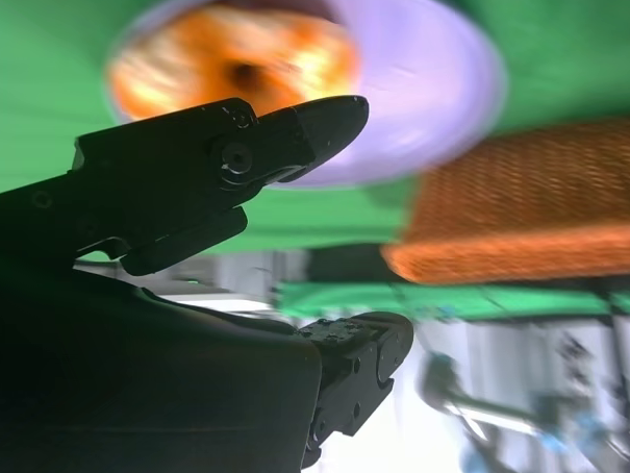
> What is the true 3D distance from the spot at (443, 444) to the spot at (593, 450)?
0.59m.
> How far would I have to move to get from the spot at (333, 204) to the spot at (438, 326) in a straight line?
1.57m.
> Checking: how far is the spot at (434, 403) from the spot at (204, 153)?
1.47m.
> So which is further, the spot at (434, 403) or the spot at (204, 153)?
The spot at (434, 403).
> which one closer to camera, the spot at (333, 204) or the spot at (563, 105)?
The spot at (563, 105).
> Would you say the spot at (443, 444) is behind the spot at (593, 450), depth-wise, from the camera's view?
Yep.
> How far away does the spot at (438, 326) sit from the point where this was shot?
1.83m.
